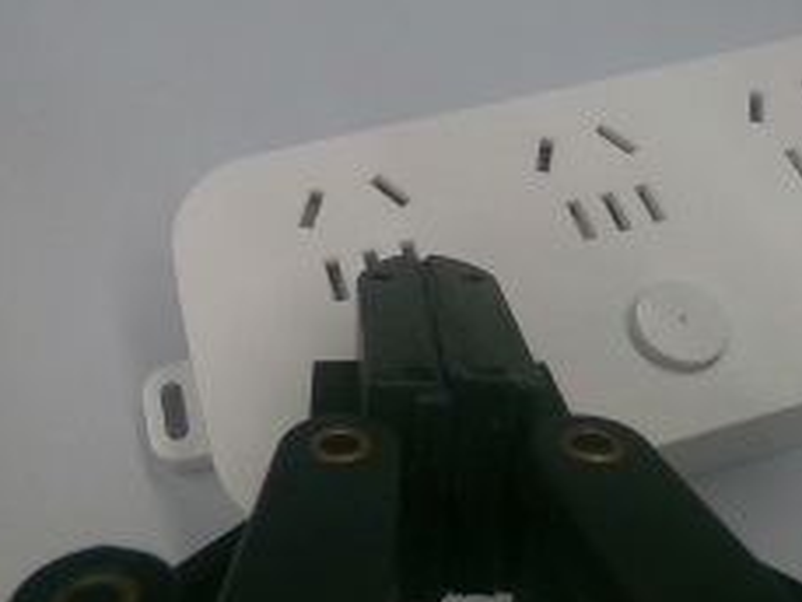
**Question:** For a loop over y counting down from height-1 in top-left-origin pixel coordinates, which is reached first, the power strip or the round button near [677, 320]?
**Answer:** The round button.

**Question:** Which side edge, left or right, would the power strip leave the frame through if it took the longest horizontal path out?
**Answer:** Left.

